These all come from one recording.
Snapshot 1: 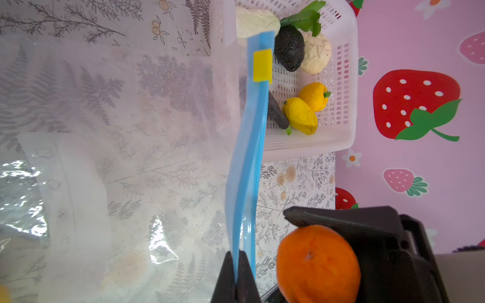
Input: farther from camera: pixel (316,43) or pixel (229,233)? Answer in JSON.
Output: {"estimate": "pixel (316,43)"}
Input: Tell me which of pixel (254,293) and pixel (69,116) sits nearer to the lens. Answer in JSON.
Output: {"estimate": "pixel (254,293)"}
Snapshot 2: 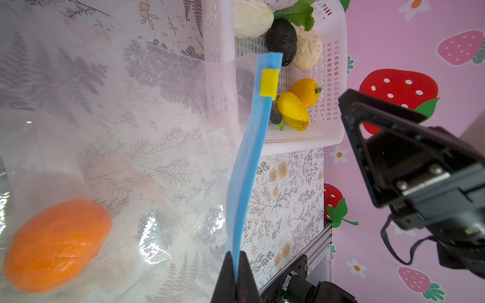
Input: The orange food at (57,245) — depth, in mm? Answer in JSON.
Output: {"estimate_mm": 125}
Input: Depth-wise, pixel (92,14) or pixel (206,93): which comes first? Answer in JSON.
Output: {"estimate": "pixel (92,14)"}
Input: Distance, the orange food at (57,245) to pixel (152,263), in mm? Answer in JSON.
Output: {"estimate_mm": 128}
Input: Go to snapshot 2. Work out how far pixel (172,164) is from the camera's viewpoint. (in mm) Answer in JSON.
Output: {"estimate_mm": 245}
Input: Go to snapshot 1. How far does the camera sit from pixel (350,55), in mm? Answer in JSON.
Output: {"estimate_mm": 404}
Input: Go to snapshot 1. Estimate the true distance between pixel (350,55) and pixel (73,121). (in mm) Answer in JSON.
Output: {"estimate_mm": 503}
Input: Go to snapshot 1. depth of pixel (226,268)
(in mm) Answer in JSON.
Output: {"estimate_mm": 76}
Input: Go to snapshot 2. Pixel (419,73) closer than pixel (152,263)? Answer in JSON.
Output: {"estimate": false}
